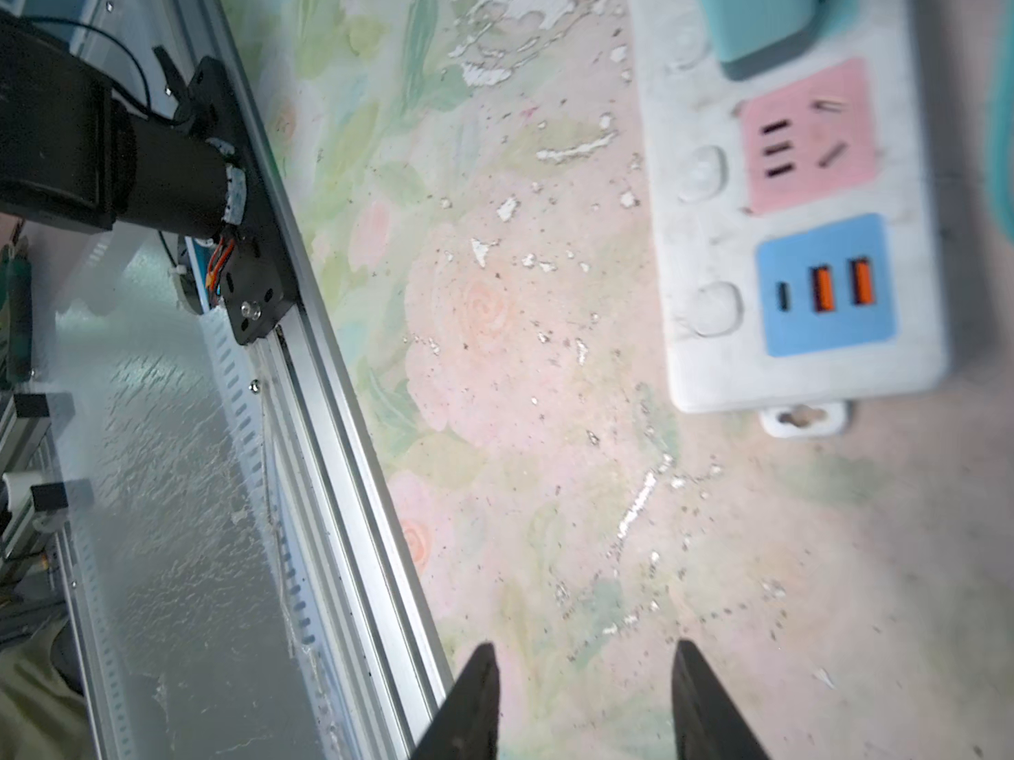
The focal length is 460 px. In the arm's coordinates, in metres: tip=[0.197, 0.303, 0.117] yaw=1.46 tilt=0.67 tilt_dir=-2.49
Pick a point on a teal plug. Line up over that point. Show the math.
Teal plug: at (760, 6)
Where the gripper would land: (698, 535)
Error right in the image: about 0.031 m
Error up in the image: about 0.146 m
Image right, in the arm's axes = (cos(yaw), sin(yaw)) = (cos(1.46), sin(1.46)) = (0.111, 0.994)
Image up, in the arm's axes = (-sin(yaw), cos(yaw)) = (-0.994, 0.111)
Move = error right * image right + error up * image up = 0.031 * (0.111, 0.994) + 0.146 * (-0.994, 0.111) = (-0.142, 0.047) m
Goal = tip + move = (0.197, 0.303) + (-0.142, 0.047) = (0.055, 0.350) m
Distance to move = sqrt((-0.142)^2 + 0.047^2) = 0.150 m
Lined up before the move (within 0.02 m)? 0.150 >= 0.02, so no
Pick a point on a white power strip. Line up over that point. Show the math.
White power strip: at (788, 157)
Where the gripper would land: (698, 535)
Error right in the image: about 0.036 m
Error up in the image: about 0.120 m
Image right, in the arm's axes = (cos(yaw), sin(yaw)) = (cos(1.46), sin(1.46)) = (0.111, 0.994)
Image up, in the arm's axes = (-sin(yaw), cos(yaw)) = (-0.994, 0.111)
Move = error right * image right + error up * image up = 0.036 * (0.111, 0.994) + 0.120 * (-0.994, 0.111) = (-0.115, 0.049) m
Goal = tip + move = (0.197, 0.303) + (-0.115, 0.049) = (0.082, 0.352) m
Distance to move = sqrt((-0.115)^2 + 0.049^2) = 0.125 m
Lined up before the move (within 0.02 m)? 0.125 >= 0.02, so no
